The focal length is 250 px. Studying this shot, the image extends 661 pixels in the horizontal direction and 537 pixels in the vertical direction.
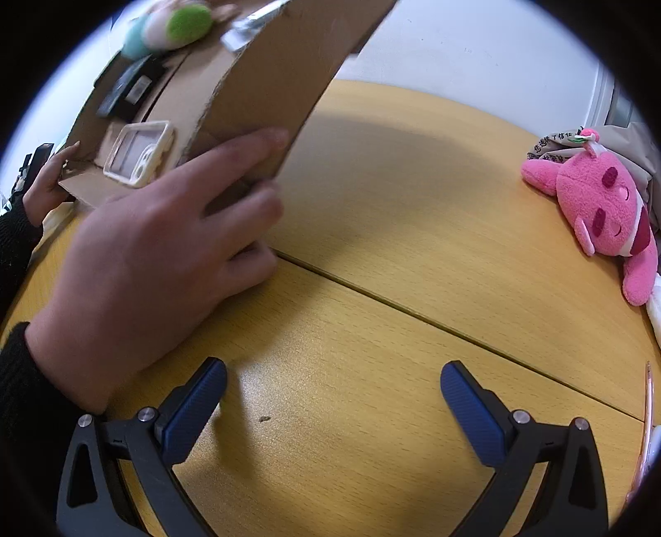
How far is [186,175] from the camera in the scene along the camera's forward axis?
0.08m

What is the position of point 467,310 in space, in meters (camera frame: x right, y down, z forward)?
(0.076, 0.014, 0.130)

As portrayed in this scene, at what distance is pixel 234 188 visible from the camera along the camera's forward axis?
0.12 metres

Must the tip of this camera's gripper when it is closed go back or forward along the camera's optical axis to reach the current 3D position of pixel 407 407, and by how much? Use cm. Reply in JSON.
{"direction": "back", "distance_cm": 2.9}

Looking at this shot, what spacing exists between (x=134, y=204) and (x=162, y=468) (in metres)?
0.09

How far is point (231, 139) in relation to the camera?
3.99 inches

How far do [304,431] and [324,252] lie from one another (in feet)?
0.34

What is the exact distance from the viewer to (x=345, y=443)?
0.300 ft

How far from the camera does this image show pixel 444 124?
35.3 cm

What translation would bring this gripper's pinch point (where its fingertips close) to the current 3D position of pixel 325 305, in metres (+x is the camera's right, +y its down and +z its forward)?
(-0.005, -0.026, 0.003)

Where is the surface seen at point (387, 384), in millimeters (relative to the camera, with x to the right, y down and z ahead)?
(24, 45, 107)

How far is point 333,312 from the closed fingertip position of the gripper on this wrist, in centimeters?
2.2

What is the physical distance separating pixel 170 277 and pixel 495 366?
15.8 cm

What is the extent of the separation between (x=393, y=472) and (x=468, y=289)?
10.9 cm

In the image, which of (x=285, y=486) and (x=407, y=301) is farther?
(x=407, y=301)

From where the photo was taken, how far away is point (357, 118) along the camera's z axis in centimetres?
32.8

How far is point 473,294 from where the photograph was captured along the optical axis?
5.39 inches

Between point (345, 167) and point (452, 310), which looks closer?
point (452, 310)

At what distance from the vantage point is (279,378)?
0.11 metres

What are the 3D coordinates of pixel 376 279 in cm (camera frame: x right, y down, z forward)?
(2.5, -0.3, 14.3)

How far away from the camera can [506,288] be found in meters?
0.14

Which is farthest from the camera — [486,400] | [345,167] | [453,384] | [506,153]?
[506,153]

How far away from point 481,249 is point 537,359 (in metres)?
0.09

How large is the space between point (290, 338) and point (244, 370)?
28 millimetres

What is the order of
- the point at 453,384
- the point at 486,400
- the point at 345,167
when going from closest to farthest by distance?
the point at 486,400, the point at 453,384, the point at 345,167

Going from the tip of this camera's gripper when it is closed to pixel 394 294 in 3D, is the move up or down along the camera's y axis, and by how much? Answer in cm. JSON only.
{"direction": "up", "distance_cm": 3.1}

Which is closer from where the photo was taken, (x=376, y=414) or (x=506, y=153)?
(x=376, y=414)
